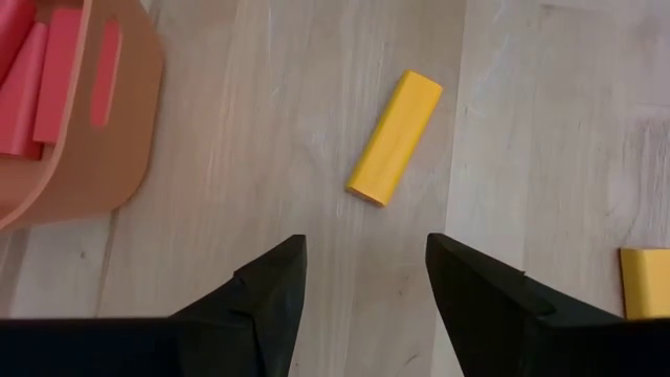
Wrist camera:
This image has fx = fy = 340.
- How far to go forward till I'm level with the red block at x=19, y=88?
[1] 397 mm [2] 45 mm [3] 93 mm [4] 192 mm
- 3
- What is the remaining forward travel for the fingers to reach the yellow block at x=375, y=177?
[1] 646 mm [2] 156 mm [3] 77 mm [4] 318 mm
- 3
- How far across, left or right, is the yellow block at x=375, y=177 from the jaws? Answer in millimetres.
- Right: 10 mm.
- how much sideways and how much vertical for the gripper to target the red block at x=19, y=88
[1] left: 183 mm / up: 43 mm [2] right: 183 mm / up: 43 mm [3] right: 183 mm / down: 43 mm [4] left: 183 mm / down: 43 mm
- 1
